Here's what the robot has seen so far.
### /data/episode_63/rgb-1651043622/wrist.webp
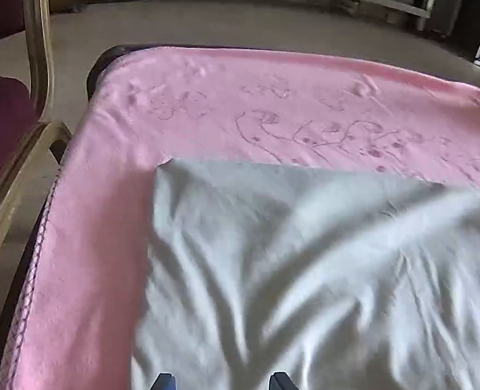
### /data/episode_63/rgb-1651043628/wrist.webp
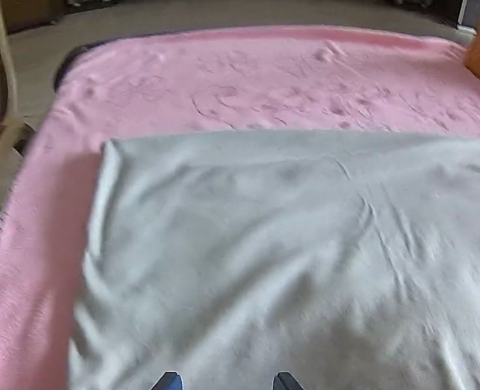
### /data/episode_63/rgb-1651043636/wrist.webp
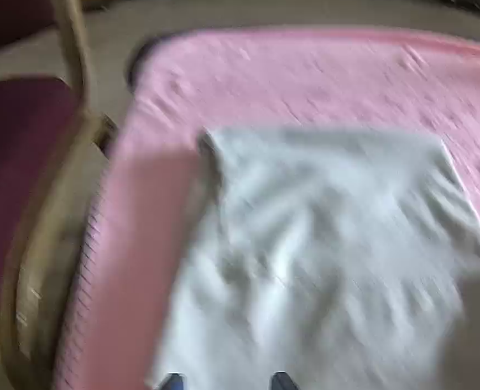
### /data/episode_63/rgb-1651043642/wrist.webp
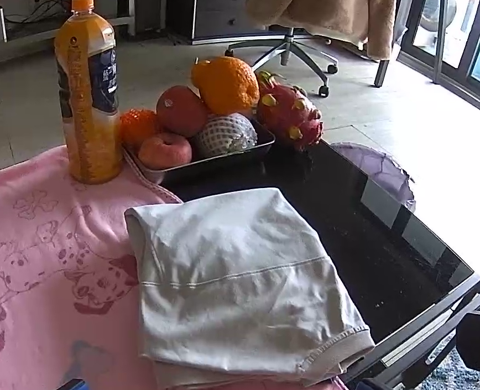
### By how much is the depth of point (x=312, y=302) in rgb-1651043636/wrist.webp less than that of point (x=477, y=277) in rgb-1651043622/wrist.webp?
6.6 cm

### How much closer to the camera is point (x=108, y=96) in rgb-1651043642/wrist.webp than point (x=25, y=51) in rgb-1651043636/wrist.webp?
120.4 cm

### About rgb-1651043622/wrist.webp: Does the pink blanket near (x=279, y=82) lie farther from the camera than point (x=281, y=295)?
Yes

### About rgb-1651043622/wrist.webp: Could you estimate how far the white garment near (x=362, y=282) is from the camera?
28.5 cm

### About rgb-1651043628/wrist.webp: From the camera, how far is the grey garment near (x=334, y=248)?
26.8 cm

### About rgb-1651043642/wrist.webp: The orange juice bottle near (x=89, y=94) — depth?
55.6 cm

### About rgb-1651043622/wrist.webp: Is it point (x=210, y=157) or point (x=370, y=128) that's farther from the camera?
Point (x=370, y=128)

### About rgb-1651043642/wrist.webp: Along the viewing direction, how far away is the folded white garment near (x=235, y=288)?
41.7 cm

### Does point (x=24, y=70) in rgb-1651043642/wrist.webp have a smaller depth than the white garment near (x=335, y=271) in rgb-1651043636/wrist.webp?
No

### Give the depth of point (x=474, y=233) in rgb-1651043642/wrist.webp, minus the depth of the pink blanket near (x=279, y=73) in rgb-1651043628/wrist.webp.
85.4 cm

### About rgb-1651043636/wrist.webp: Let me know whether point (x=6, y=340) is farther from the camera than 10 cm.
Yes

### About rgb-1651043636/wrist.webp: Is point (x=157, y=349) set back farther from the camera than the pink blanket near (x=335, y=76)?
No

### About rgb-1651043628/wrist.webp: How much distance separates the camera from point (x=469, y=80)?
52.1 cm

